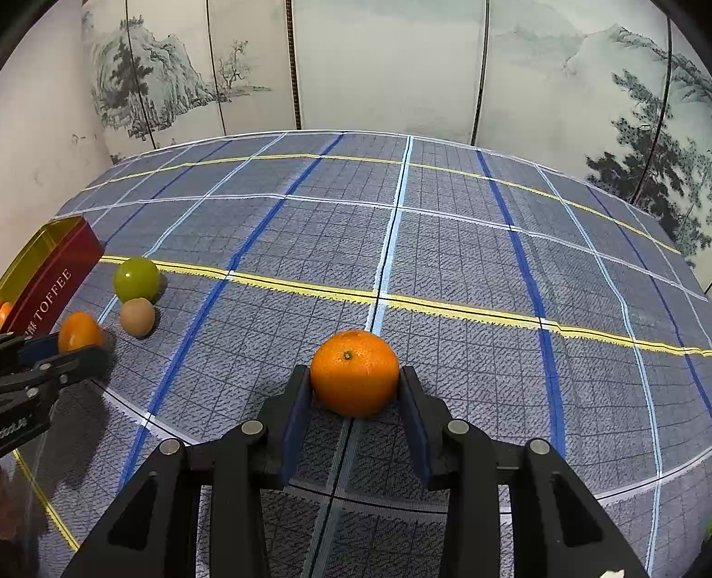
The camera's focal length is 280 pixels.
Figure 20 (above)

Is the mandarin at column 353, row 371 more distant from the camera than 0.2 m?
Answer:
no
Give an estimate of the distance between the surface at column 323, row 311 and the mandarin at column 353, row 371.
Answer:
0.060 m
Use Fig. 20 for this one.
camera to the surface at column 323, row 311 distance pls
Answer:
0.158 m
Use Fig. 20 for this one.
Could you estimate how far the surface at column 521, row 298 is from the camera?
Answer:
0.163 m
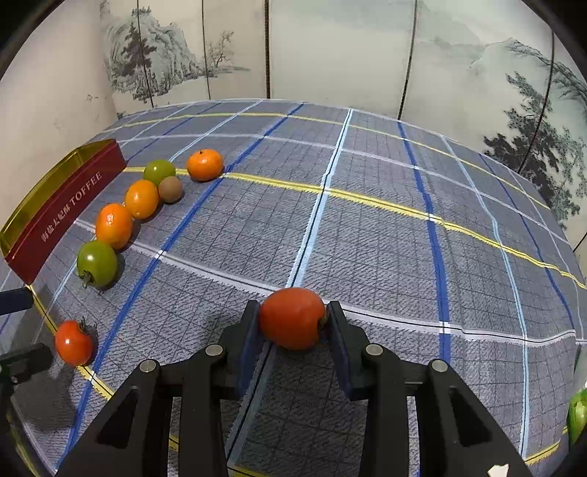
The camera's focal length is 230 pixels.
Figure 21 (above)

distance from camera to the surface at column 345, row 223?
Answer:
0.176 m
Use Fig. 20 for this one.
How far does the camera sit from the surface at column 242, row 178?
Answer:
0.293 m
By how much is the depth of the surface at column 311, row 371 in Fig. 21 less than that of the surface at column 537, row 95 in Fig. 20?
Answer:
0.355 m
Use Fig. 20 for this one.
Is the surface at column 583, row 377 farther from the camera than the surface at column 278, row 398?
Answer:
yes
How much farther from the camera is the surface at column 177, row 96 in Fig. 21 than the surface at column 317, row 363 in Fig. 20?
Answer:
0.880 m
